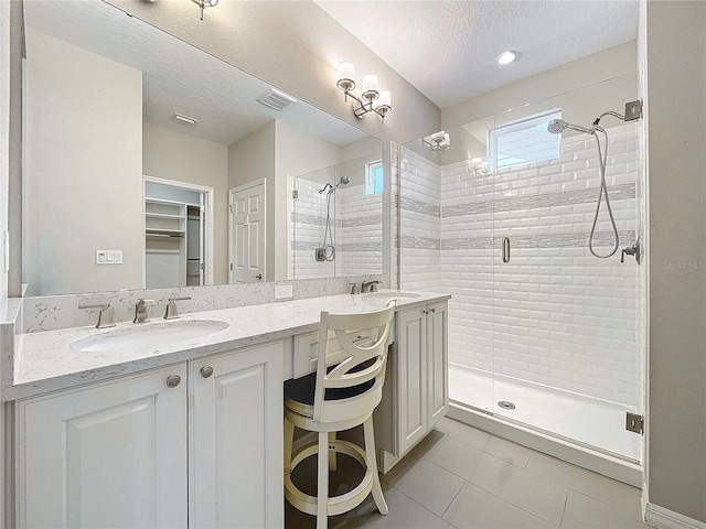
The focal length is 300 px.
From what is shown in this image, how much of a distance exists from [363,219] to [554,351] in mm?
1866

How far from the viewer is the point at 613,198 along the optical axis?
2.19 meters

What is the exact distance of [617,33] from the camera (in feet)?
6.91

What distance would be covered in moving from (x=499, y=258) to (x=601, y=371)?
111cm

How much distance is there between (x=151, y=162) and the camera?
4.22 ft

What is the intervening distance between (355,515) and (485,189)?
2.58m

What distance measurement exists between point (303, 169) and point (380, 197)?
29.0 inches

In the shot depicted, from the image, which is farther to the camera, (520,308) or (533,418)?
(520,308)

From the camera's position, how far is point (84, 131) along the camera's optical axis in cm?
111

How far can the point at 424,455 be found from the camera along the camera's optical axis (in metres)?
1.79

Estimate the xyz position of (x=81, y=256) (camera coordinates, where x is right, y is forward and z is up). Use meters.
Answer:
(-1.00, 1.12, 0.03)

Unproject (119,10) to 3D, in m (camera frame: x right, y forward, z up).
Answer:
(-0.90, 1.18, 0.99)

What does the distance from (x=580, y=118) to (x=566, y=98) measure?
19 cm

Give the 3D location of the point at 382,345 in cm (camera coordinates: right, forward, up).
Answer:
(12, 127, -34)

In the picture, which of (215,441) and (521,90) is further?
(521,90)

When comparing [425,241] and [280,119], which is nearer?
[280,119]

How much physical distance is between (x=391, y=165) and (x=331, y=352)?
1.77 meters

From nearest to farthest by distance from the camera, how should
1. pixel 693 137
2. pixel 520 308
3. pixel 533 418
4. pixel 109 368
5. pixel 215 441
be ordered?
pixel 109 368
pixel 215 441
pixel 693 137
pixel 533 418
pixel 520 308

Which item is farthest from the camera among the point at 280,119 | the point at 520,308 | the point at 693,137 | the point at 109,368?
the point at 520,308

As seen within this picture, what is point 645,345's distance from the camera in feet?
4.65

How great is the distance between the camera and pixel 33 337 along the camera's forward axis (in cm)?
94

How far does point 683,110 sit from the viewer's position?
1.24m

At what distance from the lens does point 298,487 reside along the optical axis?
5.09 ft
